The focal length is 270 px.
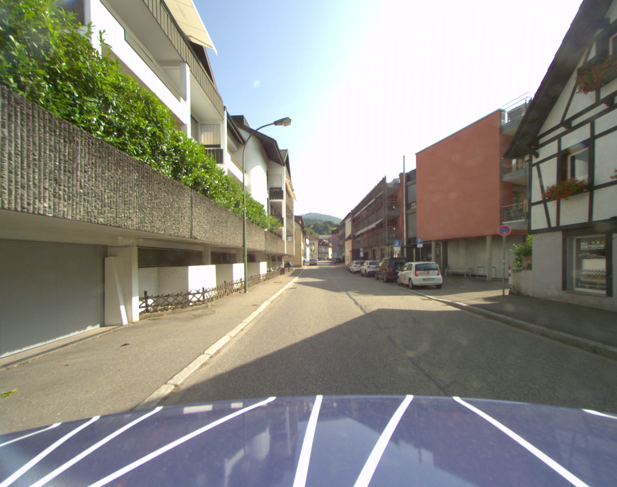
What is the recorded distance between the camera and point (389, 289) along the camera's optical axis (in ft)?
50.2

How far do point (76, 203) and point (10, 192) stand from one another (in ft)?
2.59

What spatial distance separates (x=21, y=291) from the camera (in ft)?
16.9

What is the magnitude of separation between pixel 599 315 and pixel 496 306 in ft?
7.94

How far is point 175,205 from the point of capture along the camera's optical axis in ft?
21.7

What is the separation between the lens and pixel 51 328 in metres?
5.63

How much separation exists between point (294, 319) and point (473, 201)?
16.1 m

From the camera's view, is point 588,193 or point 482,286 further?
point 482,286

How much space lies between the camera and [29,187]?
3.37 m

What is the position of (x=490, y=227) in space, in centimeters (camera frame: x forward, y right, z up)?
(1641, 1148, 96)

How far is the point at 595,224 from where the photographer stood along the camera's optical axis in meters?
6.99

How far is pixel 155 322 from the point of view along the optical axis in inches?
296

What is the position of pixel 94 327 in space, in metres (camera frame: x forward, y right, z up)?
(6.70, -5.26, -2.10)

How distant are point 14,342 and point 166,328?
2550 mm

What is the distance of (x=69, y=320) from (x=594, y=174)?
13.6 m

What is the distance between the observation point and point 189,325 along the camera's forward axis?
696 cm

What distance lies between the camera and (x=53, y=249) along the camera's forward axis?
5.62 metres

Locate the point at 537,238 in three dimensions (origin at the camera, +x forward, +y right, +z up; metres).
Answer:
(9.08, 8.09, 0.18)

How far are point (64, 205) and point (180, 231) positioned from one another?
301 cm

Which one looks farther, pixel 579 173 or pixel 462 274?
pixel 462 274

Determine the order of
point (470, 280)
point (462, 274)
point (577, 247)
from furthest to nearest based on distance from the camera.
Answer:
point (462, 274), point (470, 280), point (577, 247)

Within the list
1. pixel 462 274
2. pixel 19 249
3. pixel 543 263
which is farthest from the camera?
pixel 462 274

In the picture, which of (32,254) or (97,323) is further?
(97,323)
